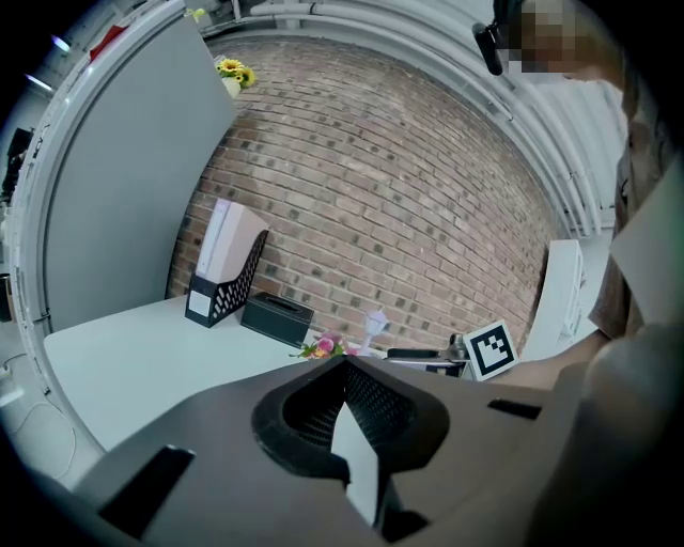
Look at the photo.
Do you think pixel (270, 375) or pixel (282, 184) is closer to the camera?
Answer: Pixel (270, 375).
Do you think pixel (229, 254) or pixel (419, 165) is closer to the camera?
Answer: Pixel (229, 254).
Tell me the distance between the camera and pixel (455, 208). Roughly is fine. Don't use digits.
Answer: Six hundred eighty-six millimetres.
distance from camera to pixel (316, 246)? Roughly is fine. Don't use digits.
Answer: Six hundred twenty-eight millimetres.
Find the depth of pixel (381, 355). Roughly is fine. Don't use digits.
Answer: Six hundred thirty-three millimetres.
I want to know how far pixel (455, 208) is from pixel (419, 165). Roughly is fine. Don't use digits.
Answer: Two hundred eighty-five millimetres.
Now find how far pixel (316, 246) is from pixel (381, 355). Roughly is fine. Don't use digits.
Answer: Five hundred thirty millimetres.
